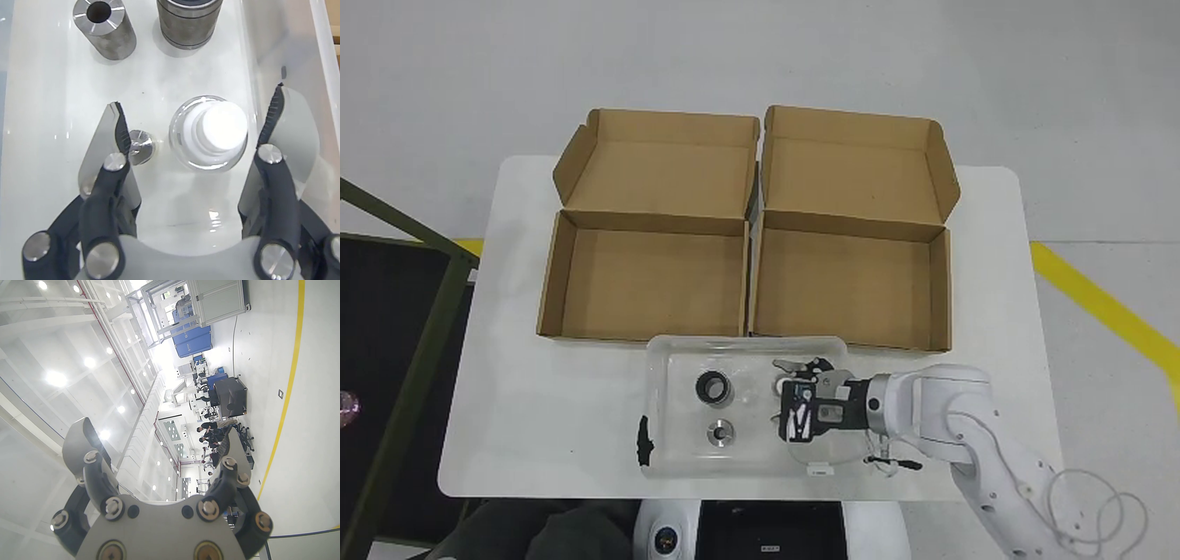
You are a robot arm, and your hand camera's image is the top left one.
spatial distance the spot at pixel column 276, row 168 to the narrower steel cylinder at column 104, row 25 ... 15 cm
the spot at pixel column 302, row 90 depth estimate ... 13 cm
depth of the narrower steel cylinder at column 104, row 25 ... 16 cm
